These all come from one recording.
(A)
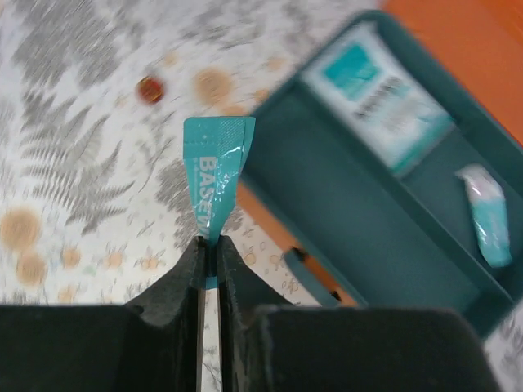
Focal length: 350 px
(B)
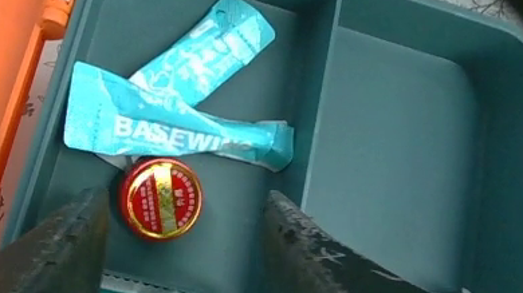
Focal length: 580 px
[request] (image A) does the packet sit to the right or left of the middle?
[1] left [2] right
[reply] 2
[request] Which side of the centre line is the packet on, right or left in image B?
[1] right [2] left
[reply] 2
